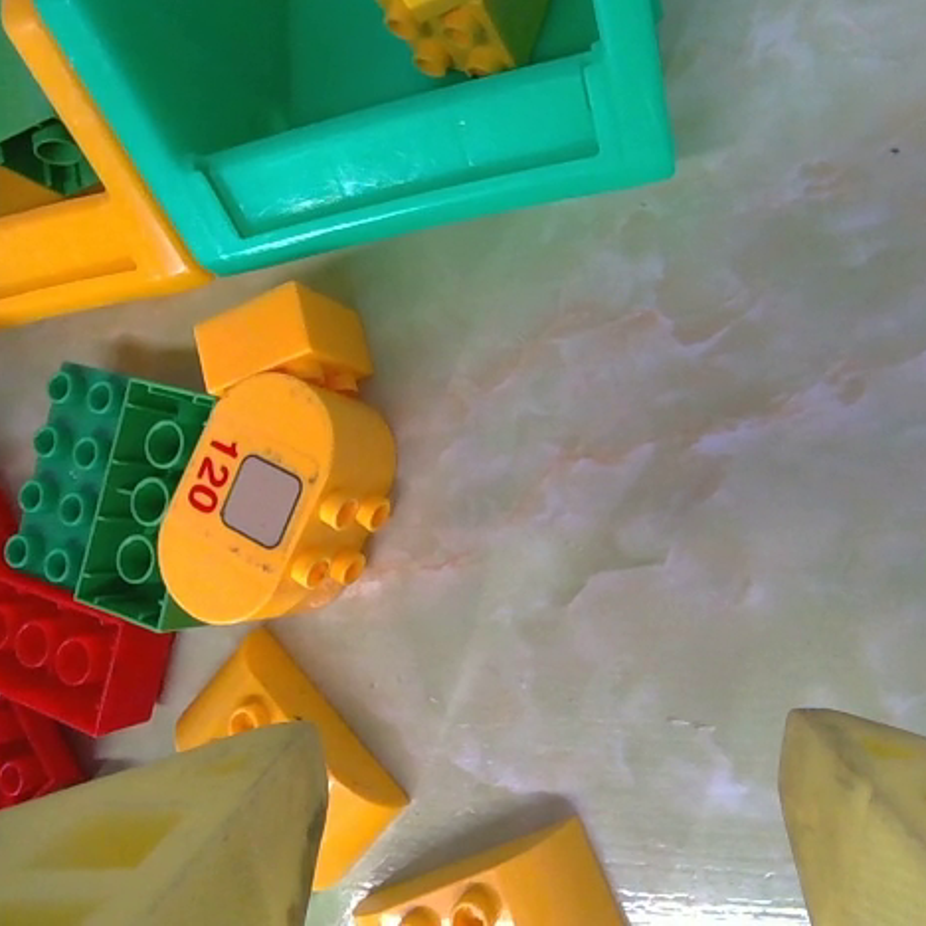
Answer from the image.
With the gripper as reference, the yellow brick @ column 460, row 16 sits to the left.
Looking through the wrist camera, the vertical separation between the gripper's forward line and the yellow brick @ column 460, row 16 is 90 mm up.
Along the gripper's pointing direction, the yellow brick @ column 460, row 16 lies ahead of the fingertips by 138 mm.
